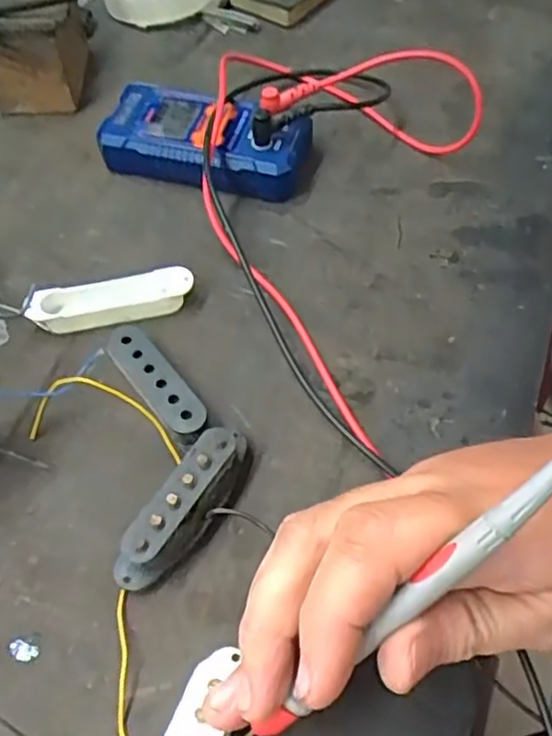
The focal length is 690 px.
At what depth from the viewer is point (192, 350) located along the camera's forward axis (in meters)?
0.337

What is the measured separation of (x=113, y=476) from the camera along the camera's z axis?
303 mm

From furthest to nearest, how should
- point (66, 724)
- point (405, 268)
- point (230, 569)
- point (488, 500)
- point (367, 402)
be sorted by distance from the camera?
point (405, 268)
point (367, 402)
point (230, 569)
point (66, 724)
point (488, 500)

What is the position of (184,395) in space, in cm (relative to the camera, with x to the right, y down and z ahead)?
(-4.1, 1.2, 30.9)

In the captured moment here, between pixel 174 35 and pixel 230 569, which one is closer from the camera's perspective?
pixel 230 569

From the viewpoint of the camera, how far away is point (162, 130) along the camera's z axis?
0.393 m

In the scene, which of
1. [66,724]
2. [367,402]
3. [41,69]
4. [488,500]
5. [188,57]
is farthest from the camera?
[188,57]

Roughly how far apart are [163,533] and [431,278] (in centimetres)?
19.2

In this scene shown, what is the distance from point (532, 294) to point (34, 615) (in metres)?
0.277

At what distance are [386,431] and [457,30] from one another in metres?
0.326

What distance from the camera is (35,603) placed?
0.894ft

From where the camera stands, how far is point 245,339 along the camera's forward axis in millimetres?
342

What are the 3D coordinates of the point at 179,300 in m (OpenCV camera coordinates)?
(-0.048, -0.034, 0.348)

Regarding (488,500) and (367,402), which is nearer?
(488,500)

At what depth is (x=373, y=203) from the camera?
393 mm

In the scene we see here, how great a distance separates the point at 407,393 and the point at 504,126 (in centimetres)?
20.8

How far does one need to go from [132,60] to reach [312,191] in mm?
172

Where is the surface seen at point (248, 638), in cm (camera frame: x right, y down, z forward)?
(-0.8, 8.2, 20.7)

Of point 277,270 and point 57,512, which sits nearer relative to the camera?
point 57,512

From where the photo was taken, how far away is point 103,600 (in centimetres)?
27.1

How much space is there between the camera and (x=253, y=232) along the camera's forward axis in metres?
0.382

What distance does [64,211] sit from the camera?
0.396m

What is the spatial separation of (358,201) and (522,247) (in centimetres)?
9.3
